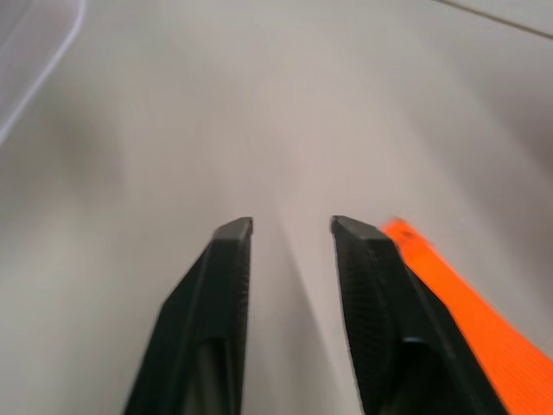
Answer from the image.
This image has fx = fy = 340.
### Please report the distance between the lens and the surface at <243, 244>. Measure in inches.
About 3 in

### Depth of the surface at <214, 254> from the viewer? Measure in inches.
About 3 in

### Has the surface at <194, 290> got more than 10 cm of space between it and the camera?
No

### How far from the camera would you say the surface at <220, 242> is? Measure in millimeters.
About 76 mm

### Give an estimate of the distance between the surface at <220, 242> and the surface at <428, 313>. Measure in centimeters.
About 4 cm

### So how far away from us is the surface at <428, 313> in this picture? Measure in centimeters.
About 6 cm

